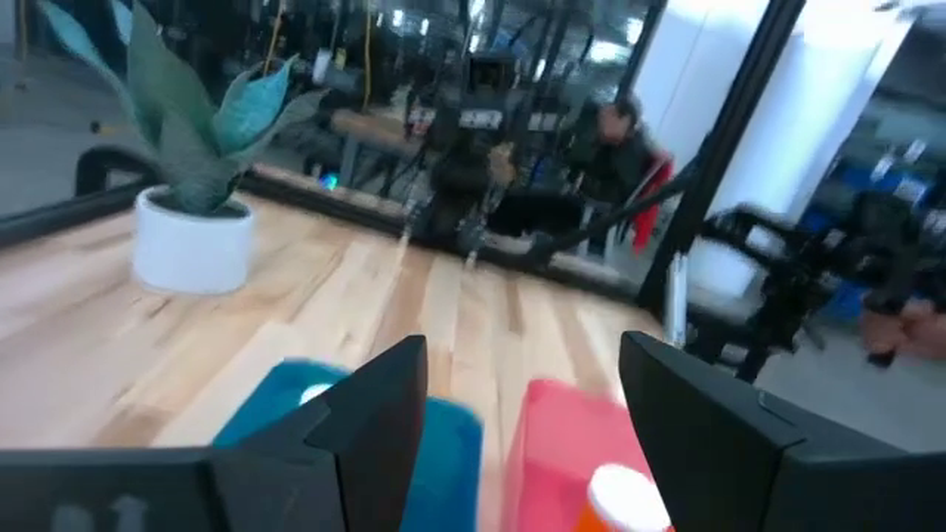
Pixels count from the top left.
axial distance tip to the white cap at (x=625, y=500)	106 millimeters.
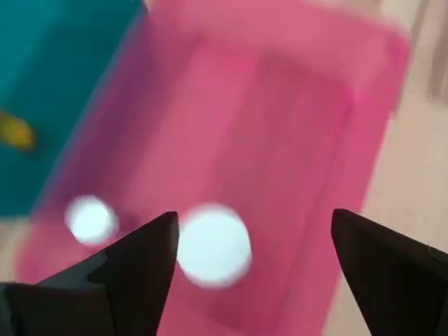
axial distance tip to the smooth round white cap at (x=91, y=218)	67 millimeters.
